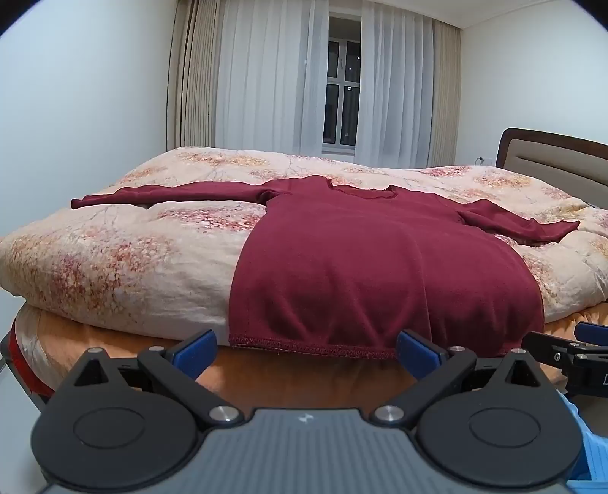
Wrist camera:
Operator: Give me the depth of the floral quilt at [114, 258]. Report lengths in cm.
Robot: 25.4 cm
Operator: What is the distance between the camera and the spot at pixel [376, 132]? Report lengths in cm.
Robot: 270.2 cm
Operator: How far off is the spot at pixel [76, 306] from whoever took this picture? Report lengths in cm.
Robot: 24.2 cm
Operator: How far does the camera sit from the spot at pixel [143, 63]? Report lengths in cm.
Robot: 164.4 cm
